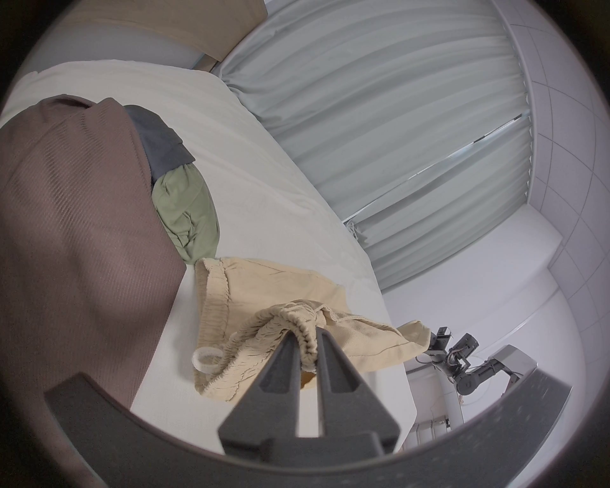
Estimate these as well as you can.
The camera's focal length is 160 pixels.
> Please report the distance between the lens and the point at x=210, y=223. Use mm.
204 mm
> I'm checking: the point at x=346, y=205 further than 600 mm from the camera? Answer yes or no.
Yes
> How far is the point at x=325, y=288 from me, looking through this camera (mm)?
426 mm
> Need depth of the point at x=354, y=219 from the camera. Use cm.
141 cm
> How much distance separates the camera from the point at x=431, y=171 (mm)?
1050 mm
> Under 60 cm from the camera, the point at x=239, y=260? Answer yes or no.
Yes
